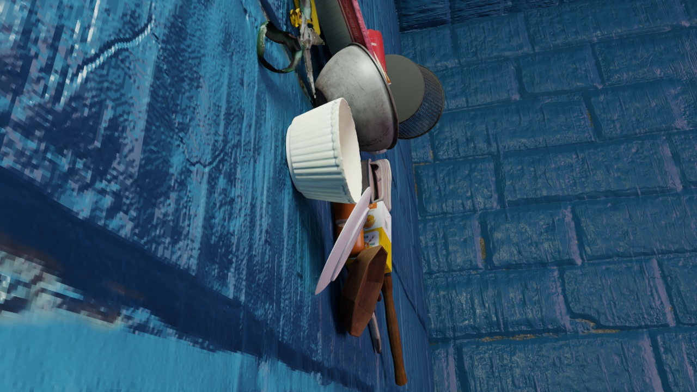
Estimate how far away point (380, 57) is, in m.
0.95
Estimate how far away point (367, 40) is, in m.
0.79
